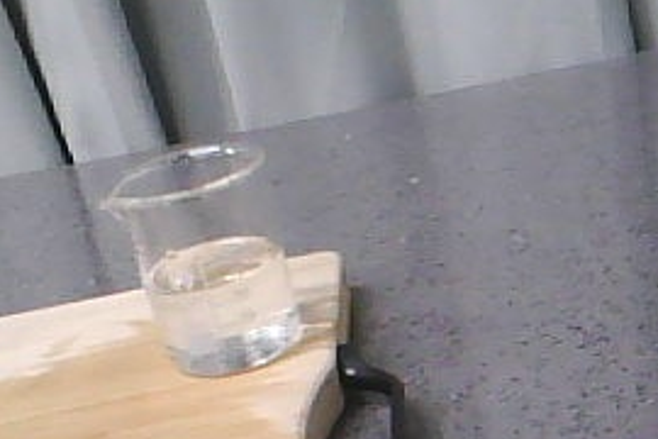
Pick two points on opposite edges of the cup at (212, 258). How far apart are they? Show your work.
Actual size ≈ 4.3 cm
Endpoints: (141, 275), (279, 243)
Size in the image = √((279 − 141)² + (275 − 243)²) = 142 px
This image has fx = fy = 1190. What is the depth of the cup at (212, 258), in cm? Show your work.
Depth = focal length × actual size ÷ size in the image = 1190 × 4.3 ÷ 142 = 36.0 cm
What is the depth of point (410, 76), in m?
0.75
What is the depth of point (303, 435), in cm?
32.0
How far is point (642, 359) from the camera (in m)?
0.36
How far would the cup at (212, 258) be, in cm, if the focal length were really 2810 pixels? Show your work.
Depth = focal length × actual size ÷ size in the image = 2810 × 4.3 ÷ 142 = 85.1 cm
